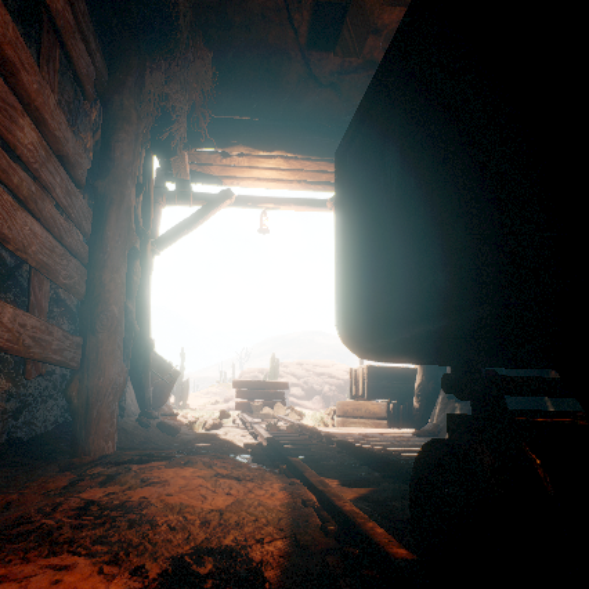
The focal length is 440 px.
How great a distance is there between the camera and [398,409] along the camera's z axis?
761 centimetres

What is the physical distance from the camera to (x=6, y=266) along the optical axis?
3266 mm

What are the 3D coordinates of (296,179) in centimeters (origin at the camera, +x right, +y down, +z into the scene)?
(1, -212, 842)

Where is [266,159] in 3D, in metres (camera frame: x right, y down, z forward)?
(-0.50, -2.29, 7.73)

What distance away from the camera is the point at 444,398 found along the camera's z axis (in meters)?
6.73

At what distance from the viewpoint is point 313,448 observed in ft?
14.4

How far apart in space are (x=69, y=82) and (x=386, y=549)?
4.26 meters

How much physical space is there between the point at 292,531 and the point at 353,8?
427 cm

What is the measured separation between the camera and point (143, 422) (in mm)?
5086

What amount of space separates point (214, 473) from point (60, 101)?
10.9ft

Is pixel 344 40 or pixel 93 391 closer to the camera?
pixel 93 391

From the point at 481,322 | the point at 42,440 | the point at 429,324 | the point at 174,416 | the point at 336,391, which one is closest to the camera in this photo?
the point at 481,322

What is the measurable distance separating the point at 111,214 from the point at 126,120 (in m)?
0.86

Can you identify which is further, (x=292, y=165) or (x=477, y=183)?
(x=292, y=165)

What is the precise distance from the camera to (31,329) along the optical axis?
2.32 metres

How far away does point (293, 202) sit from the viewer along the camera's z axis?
882 cm

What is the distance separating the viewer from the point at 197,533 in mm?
1617

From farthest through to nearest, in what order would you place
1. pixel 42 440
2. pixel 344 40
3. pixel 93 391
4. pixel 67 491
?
pixel 344 40, pixel 42 440, pixel 93 391, pixel 67 491

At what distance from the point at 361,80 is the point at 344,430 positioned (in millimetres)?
4945

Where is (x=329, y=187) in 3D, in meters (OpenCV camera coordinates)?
(0.64, -2.02, 8.73)

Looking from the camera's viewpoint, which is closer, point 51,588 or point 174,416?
point 51,588

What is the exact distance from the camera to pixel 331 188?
880cm

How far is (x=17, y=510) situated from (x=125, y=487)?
494mm
